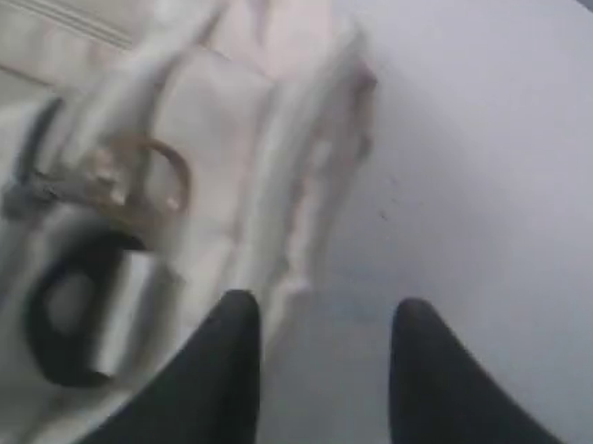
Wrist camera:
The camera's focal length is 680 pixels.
Do you think point (215, 113) or point (425, 274) is closer to the camera?
(A) point (215, 113)
(B) point (425, 274)
A
In this picture, how far from the camera is point (297, 443)?
(A) 240 millimetres
(B) 347 millimetres
B
What's the distance to point (545, 132) from the camera position?
(A) 43 millimetres
(B) 92 millimetres
(C) 420 millimetres
(D) 197 millimetres
C
How far from the camera would you say point (440, 57) is?
(A) 208 millimetres
(B) 421 millimetres
B
